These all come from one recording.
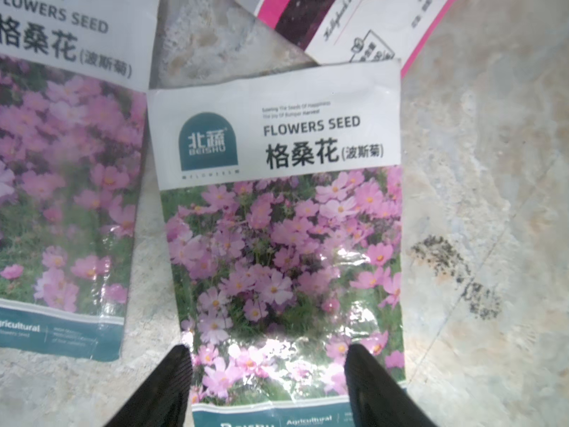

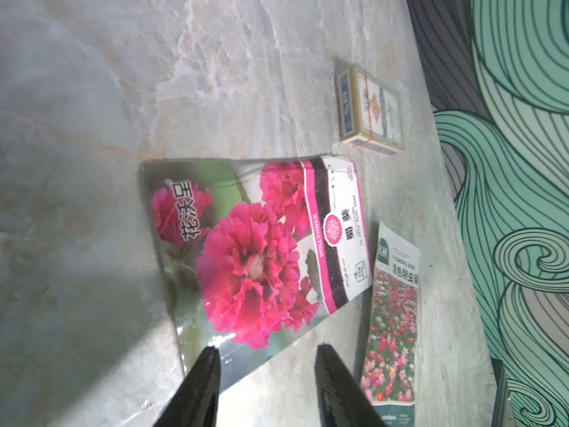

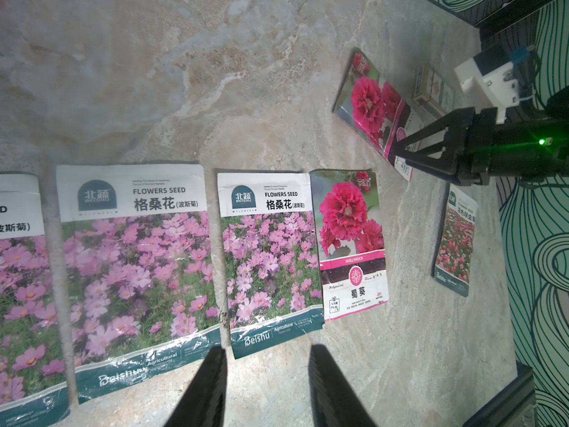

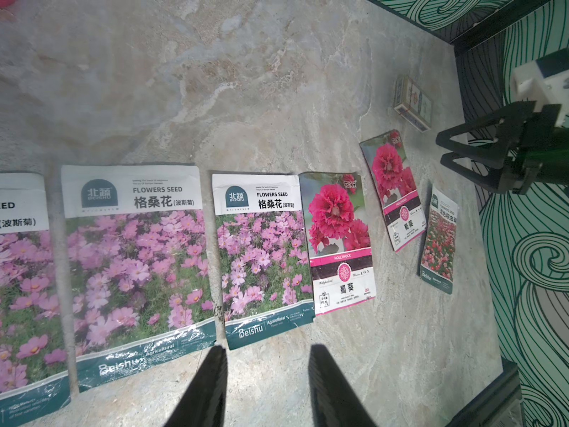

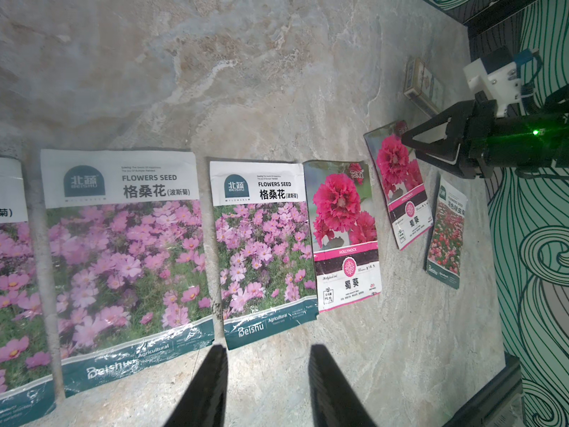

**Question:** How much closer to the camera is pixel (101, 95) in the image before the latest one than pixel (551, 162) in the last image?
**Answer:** 0.080 m.

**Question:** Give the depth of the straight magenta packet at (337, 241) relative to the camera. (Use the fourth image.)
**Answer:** 0.333 m.

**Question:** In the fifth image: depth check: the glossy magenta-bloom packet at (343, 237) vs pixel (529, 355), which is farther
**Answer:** Pixel (529, 355).

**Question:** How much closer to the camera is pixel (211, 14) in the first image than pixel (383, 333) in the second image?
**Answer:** 0.123 m.

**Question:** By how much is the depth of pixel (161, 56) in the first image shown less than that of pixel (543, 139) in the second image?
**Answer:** 0.270 m.

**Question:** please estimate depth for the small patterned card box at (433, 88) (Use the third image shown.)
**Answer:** 0.419 m.

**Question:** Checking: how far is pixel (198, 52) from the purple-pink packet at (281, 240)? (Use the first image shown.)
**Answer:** 0.090 m.

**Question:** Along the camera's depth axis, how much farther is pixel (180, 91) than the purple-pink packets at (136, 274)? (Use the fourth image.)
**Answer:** 0.043 m.

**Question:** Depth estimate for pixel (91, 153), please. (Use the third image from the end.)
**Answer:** 0.188 m.

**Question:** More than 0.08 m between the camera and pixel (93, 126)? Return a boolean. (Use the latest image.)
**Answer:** True

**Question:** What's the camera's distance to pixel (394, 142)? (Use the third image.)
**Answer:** 0.383 m.

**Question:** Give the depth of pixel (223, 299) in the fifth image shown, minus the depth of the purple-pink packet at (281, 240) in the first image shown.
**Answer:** 0.110 m.

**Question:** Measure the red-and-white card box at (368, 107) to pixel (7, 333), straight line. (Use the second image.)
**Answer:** 0.258 m.

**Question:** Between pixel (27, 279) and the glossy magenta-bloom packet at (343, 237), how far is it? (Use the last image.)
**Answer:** 0.305 m.

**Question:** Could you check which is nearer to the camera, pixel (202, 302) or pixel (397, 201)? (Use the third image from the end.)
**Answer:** Pixel (202, 302).

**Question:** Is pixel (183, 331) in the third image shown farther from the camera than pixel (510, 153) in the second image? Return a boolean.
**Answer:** False

